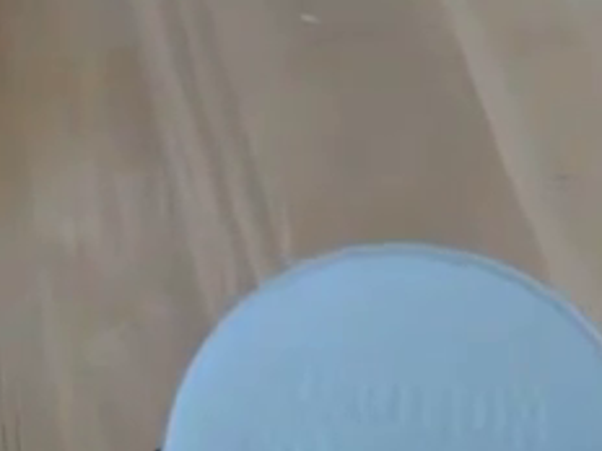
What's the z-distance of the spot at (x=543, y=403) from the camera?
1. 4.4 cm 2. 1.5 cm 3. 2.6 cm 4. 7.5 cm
4

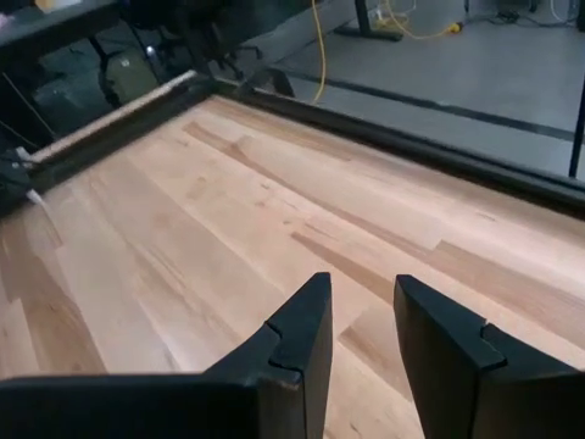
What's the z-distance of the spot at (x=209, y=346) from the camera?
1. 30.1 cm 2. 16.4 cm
1

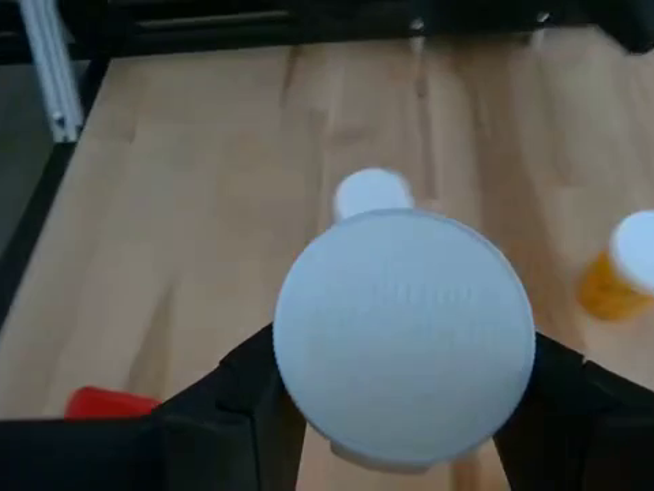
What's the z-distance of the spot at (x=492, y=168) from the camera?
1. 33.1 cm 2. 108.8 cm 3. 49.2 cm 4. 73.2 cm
1

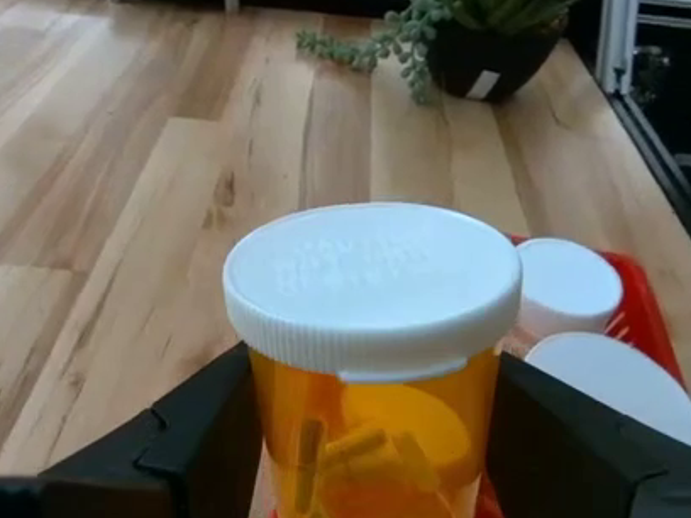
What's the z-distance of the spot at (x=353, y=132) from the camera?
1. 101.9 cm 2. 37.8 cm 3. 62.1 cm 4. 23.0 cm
2

